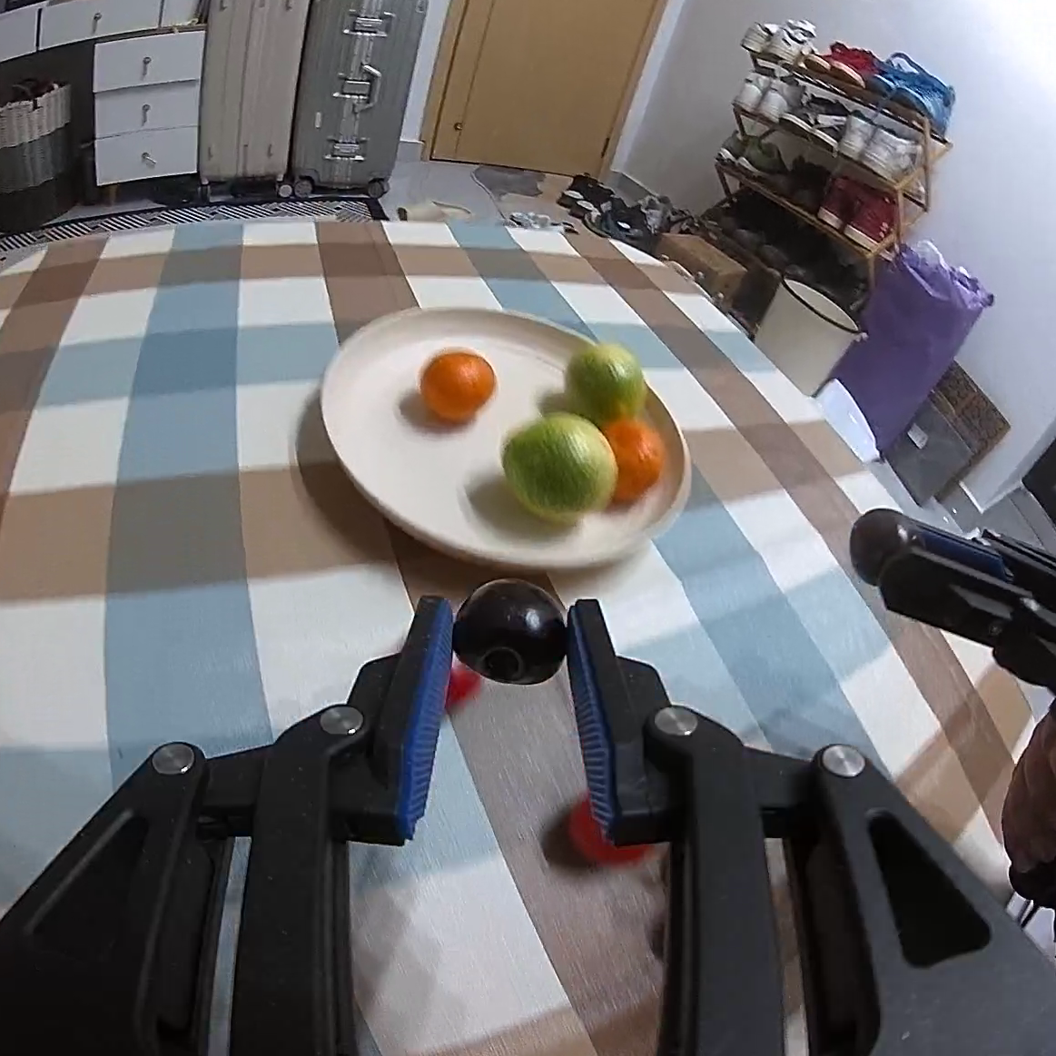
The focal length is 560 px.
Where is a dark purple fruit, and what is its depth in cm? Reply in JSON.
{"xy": [511, 640], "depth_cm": 12.0}
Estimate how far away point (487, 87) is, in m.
1.916
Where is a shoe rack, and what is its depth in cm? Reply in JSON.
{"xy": [824, 164], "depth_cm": 132.5}
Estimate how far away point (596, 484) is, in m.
0.246
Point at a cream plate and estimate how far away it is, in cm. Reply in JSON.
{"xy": [379, 464], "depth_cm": 26.5}
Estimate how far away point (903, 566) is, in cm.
12.7
